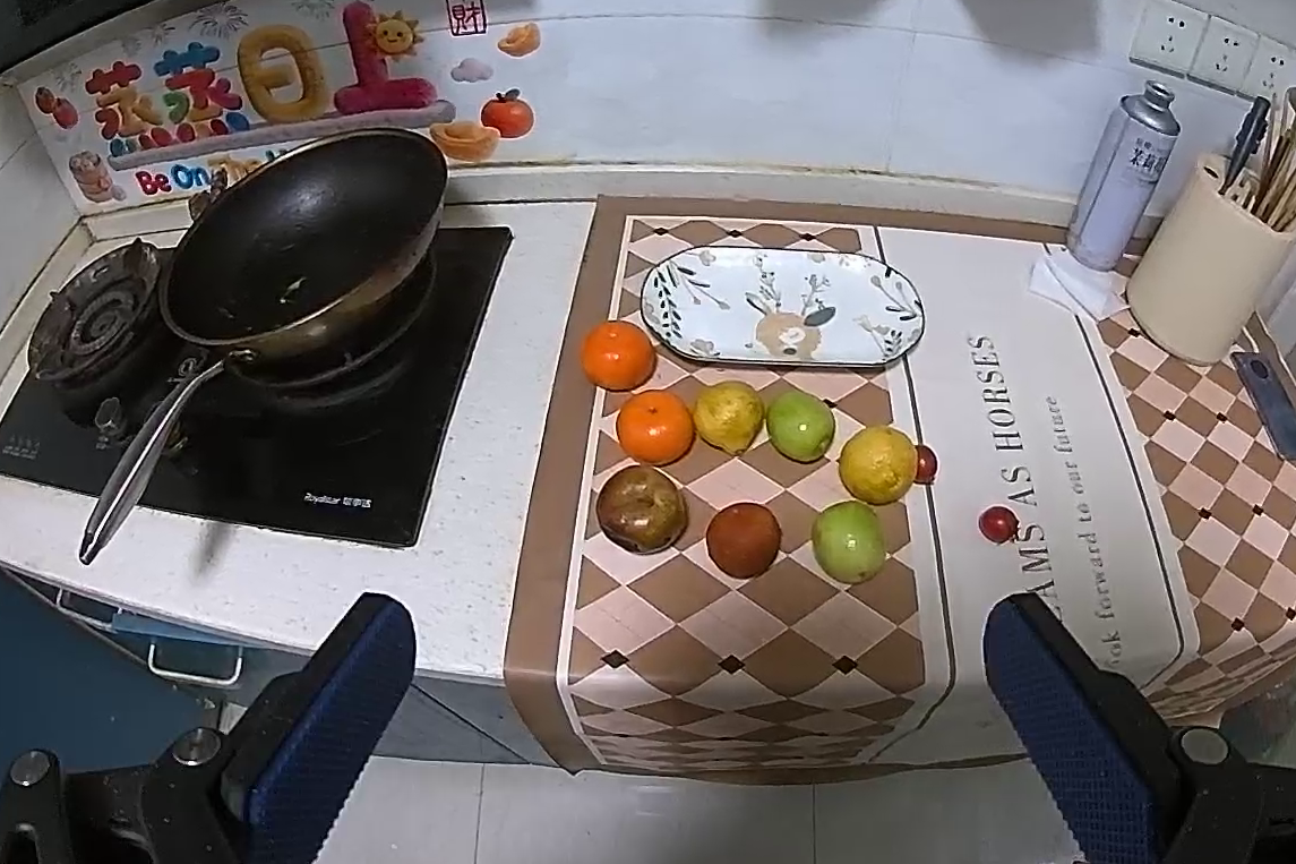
1. What's the end-to-end length of the oval deer-patterned plate?
About 0.279 m
2. please estimate depth for the oval deer-patterned plate
About 0.661 m
3. How far is the checkered brown-and-cream mat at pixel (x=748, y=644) from me, looking through this camera?
About 0.478 m
